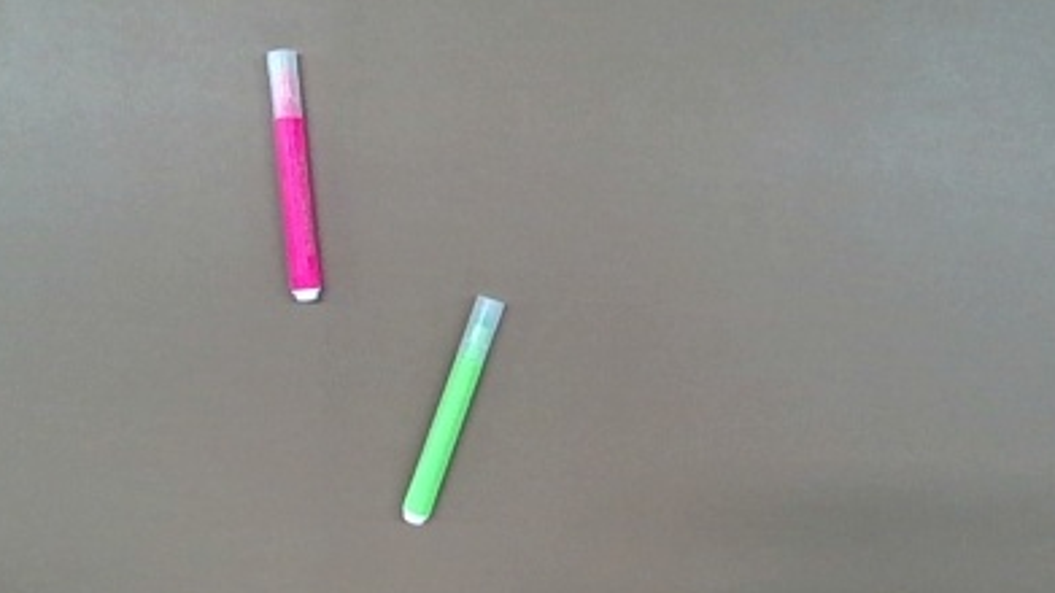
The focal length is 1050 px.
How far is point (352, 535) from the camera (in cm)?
59.3
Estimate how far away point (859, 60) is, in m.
0.56
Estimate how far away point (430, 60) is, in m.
0.56
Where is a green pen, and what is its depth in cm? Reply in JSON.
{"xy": [454, 413], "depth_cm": 57.5}
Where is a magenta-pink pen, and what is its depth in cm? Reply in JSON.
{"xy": [292, 176], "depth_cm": 55.7}
